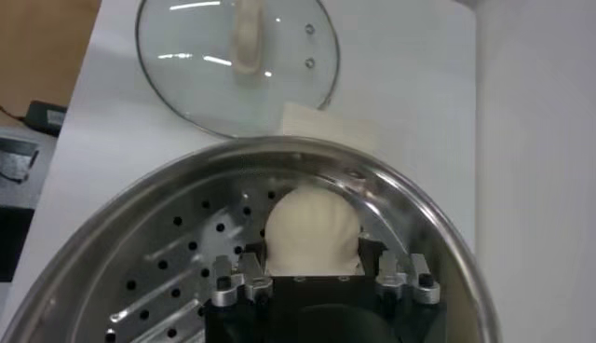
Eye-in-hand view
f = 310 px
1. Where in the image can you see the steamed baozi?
x=312, y=225
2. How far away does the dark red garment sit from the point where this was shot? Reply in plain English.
I can't see the dark red garment here.
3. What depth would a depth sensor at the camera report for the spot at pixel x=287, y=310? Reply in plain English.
The z-distance from the camera to the spot at pixel x=287, y=310 is 5 in.
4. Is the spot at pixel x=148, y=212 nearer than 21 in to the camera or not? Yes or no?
yes
